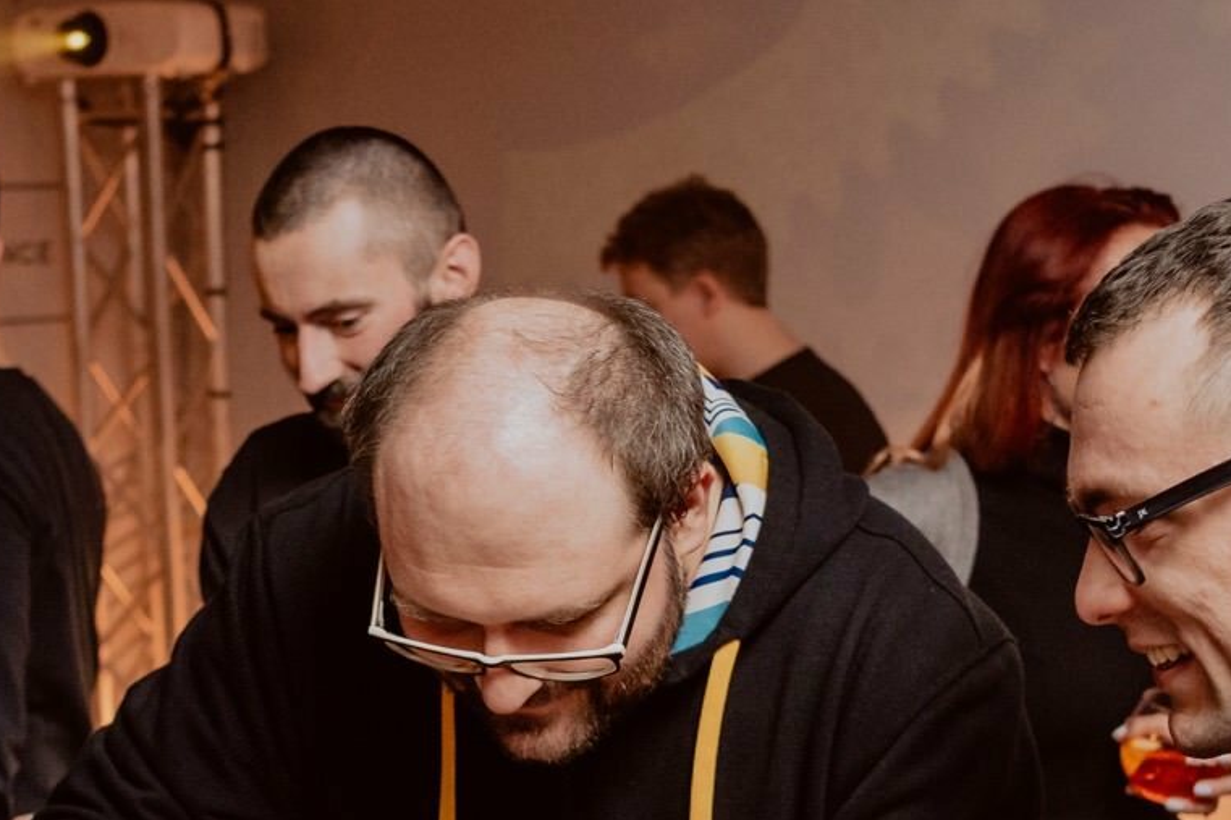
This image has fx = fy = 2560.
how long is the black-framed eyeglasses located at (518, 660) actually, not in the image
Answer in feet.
Around 0.5 ft long.
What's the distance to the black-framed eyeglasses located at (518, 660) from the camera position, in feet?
4.4 ft.
